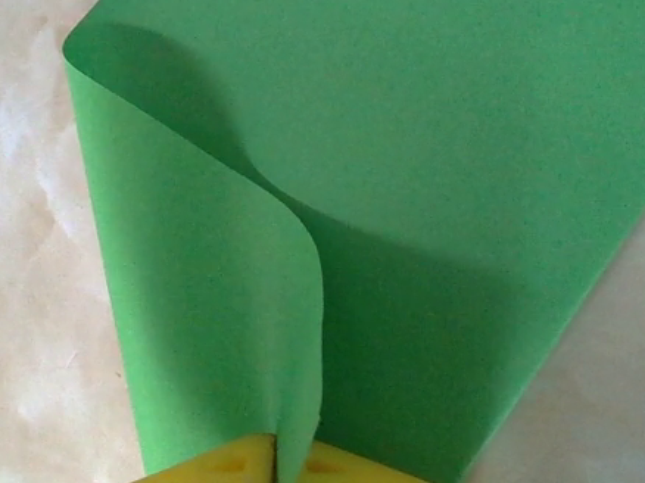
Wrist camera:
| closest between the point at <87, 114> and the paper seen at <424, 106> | paper seen at <424, 106> |
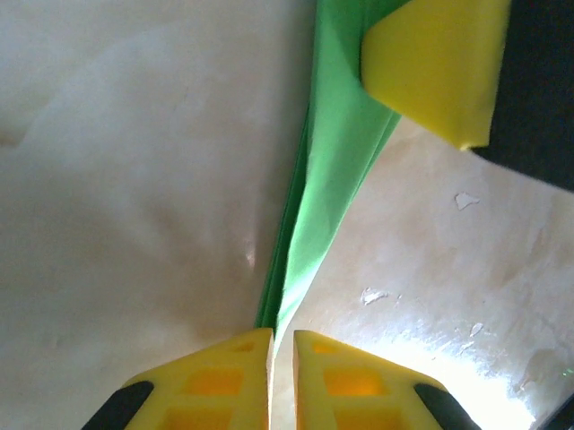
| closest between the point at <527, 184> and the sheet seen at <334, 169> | sheet seen at <334, 169> |
